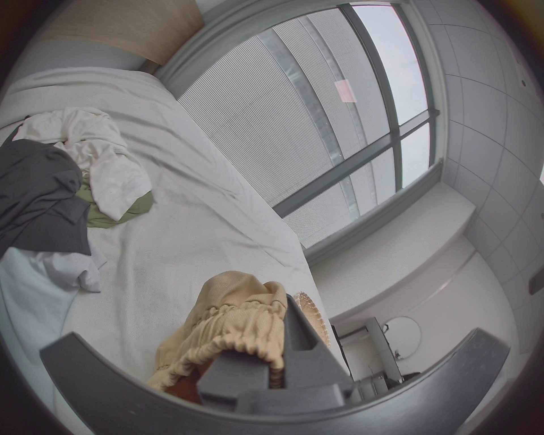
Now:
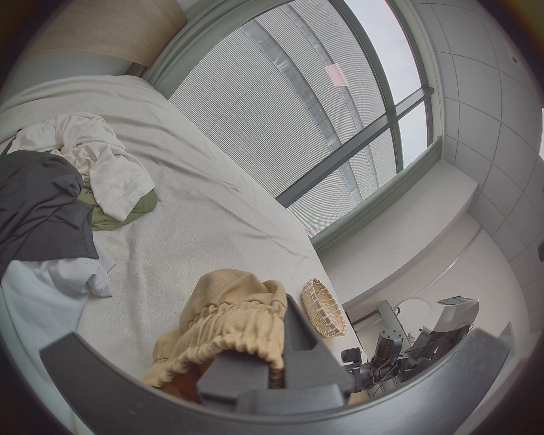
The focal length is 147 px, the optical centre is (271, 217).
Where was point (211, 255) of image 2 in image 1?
[200, 261]
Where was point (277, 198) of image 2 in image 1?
[274, 207]
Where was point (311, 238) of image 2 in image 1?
[304, 250]
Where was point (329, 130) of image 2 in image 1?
[333, 144]
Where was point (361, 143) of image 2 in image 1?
[363, 159]
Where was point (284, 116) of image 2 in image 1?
[289, 127]
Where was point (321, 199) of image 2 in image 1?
[318, 212]
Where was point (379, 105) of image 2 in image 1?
[384, 123]
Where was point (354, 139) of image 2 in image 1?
[357, 155]
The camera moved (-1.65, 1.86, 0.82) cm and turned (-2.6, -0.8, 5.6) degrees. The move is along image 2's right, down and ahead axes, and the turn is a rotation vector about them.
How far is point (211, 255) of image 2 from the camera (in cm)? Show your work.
Same point in image 1: (200, 261)
Lens distortion: too large to triangulate
Estimated depth ≈ 33.8 cm
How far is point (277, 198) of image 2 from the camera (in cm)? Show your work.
Same point in image 1: (274, 207)
Lens distortion: small
Without the rotation = (274, 207) rotated by (2.6, 0.8, -5.6) degrees = (275, 200)
Shift in x = 275 - 277 = -2 px, too small to triangulate
Estimated depth ≈ 154.6 cm
